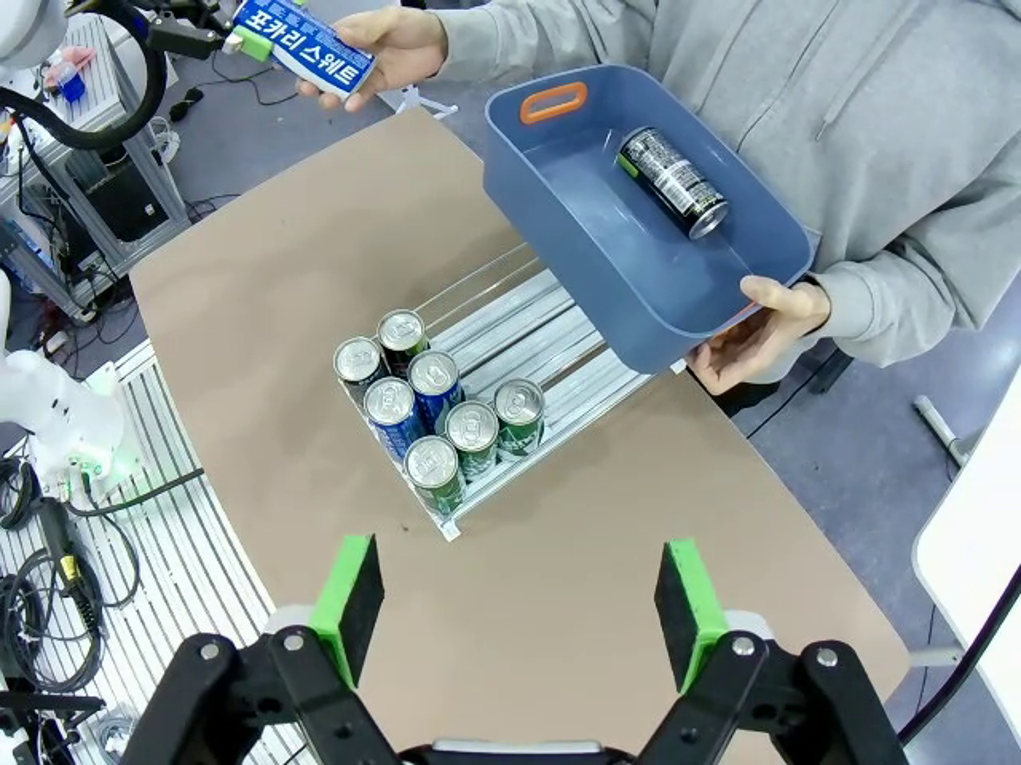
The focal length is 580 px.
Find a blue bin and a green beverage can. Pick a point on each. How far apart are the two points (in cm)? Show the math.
Blue bin: at (562, 118), depth ≈ 53.2 cm
Green beverage can: at (473, 426), depth ≈ 55.5 cm
Gap across the image ≈ 32.2 cm
Depth gap = 55.5 − 53.2 = 2.3 cm
Straight-line distance = √(gap across the image² + depth gap²) = √(32.2² + 2.3²) = 32.3 cm
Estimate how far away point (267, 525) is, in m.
0.653
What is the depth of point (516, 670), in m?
0.593
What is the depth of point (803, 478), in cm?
160.2
